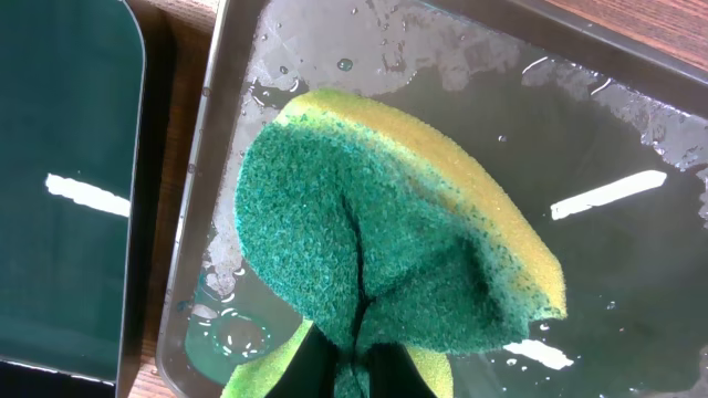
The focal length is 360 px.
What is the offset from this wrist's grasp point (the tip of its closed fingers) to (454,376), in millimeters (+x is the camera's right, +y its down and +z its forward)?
(71, 91, 155)

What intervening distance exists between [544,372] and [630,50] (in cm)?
20.8

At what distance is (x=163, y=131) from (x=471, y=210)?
164 mm

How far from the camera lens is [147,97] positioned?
0.484 feet

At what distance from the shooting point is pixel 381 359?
0.217 feet

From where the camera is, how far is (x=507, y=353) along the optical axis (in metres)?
0.24

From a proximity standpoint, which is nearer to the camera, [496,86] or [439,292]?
[439,292]

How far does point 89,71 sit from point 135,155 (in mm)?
62

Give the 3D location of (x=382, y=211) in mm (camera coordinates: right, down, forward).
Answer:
(6, 3, 75)

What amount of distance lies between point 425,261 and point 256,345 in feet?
0.67

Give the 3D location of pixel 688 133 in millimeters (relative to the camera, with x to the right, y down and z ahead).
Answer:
(170, -34, 181)

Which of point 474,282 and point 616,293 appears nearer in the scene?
point 474,282

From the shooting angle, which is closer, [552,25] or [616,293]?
[552,25]

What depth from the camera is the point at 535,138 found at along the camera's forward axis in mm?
183

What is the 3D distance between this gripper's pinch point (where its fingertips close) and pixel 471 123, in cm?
12.7

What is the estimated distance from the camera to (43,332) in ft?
0.79

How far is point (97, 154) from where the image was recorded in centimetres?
19.0

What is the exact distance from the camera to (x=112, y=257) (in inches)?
8.50

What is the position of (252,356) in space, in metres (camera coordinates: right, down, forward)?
(-0.070, 0.108, 0.246)

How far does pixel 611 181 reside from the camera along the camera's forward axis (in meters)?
0.19

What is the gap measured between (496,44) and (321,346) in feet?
0.51

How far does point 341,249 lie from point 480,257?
1.12 inches

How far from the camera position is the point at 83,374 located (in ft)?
0.84

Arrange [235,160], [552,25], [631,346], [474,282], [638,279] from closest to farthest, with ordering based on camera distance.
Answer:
[474,282], [552,25], [235,160], [638,279], [631,346]

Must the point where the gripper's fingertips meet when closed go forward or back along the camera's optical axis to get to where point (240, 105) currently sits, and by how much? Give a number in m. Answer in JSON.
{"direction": "forward", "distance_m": 0.084}

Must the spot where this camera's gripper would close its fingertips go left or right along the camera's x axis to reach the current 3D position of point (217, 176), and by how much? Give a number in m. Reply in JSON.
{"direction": "left", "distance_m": 0.073}

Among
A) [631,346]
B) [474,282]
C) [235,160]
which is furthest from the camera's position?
[631,346]
